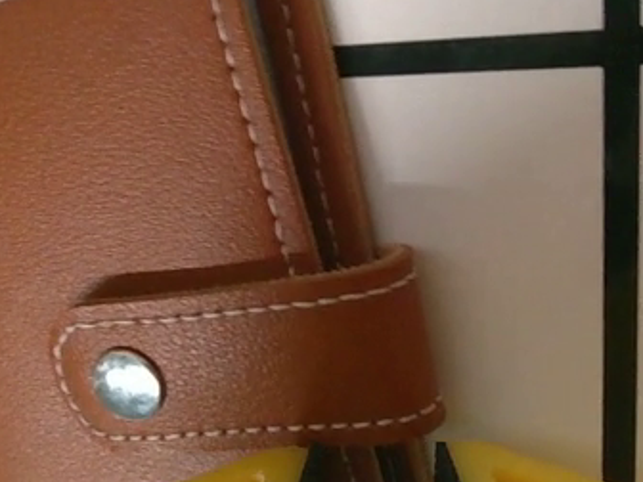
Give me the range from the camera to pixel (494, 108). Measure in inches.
3.4 in.

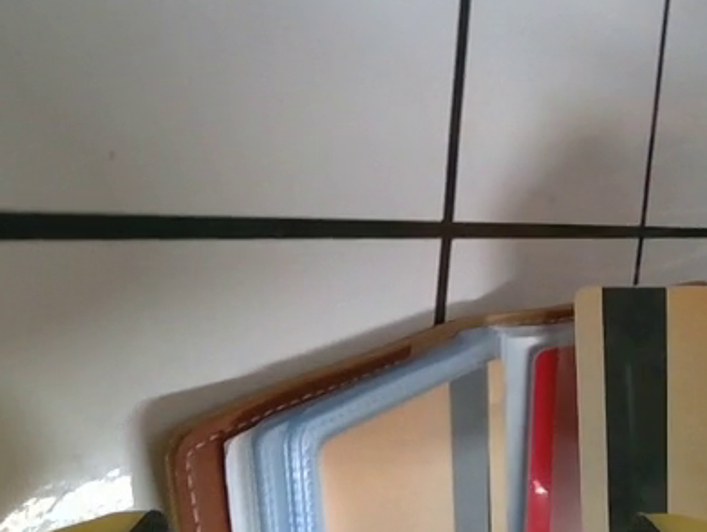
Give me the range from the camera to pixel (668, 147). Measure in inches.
9.2 in.

